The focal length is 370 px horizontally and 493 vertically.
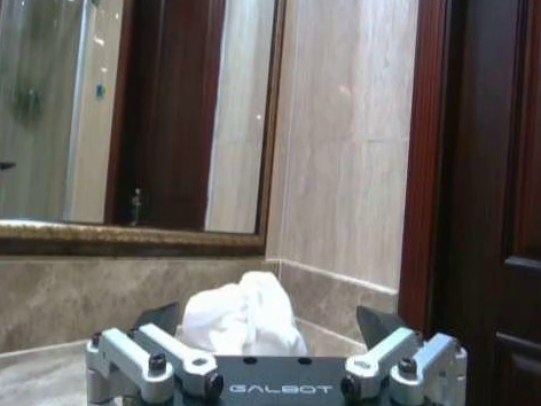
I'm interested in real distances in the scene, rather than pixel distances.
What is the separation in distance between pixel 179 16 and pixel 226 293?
52.88 inches

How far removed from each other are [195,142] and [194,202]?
0.643ft

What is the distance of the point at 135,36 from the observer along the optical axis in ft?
6.13

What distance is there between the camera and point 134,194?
72.01 inches

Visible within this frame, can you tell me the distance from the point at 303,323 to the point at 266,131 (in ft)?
1.39

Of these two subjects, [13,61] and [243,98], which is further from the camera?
[13,61]

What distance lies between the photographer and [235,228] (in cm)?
129.0

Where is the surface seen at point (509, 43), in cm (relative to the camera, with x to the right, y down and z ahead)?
(57.3, -28.9, 91.6)

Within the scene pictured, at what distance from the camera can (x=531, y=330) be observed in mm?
854

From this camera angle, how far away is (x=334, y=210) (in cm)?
107.6

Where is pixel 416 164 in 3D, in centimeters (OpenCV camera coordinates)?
(35.2, -7.1, 91.9)

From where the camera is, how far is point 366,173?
3.367 ft

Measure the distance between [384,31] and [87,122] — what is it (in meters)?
1.68

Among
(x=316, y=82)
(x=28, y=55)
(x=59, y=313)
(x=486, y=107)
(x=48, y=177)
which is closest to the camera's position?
(x=59, y=313)

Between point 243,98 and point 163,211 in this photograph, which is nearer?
point 243,98

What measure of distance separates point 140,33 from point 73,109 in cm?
59.4

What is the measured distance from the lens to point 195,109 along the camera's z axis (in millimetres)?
1611

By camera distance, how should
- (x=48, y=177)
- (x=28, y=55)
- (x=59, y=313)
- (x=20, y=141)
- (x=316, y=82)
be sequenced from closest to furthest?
(x=59, y=313), (x=316, y=82), (x=20, y=141), (x=28, y=55), (x=48, y=177)

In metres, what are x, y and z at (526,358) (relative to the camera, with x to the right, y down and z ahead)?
(0.565, 0.257, 0.856)

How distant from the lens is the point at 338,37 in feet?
3.65

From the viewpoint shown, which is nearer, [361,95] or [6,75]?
[361,95]

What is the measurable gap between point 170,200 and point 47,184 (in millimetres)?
1081

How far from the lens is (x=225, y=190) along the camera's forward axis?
1341 millimetres
